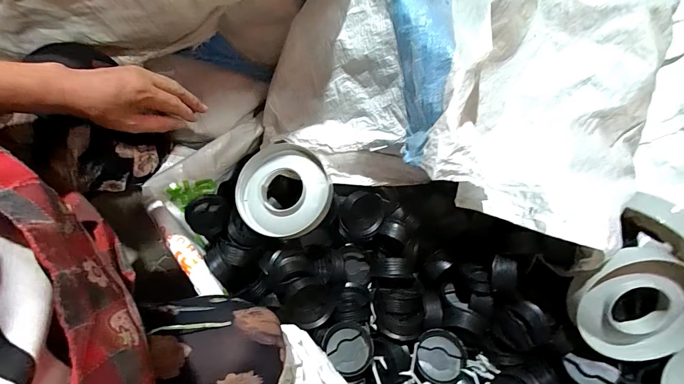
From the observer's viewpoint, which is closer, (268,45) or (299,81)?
(299,81)

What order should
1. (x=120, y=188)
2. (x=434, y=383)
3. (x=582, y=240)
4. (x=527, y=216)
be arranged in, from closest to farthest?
(x=582, y=240) → (x=527, y=216) → (x=434, y=383) → (x=120, y=188)

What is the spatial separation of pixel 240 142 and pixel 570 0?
0.569 metres

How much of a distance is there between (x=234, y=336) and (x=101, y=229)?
0.725ft

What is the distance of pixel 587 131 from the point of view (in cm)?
48.9

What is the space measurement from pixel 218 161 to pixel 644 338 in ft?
2.379

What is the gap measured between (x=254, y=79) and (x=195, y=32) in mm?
140

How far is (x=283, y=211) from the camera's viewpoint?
0.556 metres

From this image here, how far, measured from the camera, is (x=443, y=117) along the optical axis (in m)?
0.398

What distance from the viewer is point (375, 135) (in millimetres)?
540

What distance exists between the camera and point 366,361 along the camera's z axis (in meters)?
0.512

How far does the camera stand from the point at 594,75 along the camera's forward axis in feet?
1.611

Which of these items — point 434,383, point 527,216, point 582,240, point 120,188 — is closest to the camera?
point 582,240

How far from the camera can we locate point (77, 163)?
18.49 inches

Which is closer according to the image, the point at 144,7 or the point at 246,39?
the point at 144,7

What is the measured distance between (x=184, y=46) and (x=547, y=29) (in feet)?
1.815

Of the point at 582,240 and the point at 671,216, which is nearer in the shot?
the point at 582,240

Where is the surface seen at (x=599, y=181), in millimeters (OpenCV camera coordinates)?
(354, -14, 465)

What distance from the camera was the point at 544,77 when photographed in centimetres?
52.4

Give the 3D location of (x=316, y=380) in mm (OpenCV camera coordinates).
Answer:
(-36, 262, 470)

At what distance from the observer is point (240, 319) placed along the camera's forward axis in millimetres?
402

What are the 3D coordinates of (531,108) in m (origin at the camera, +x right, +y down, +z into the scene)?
(0.291, -0.128, 0.519)

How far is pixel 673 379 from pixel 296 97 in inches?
26.40
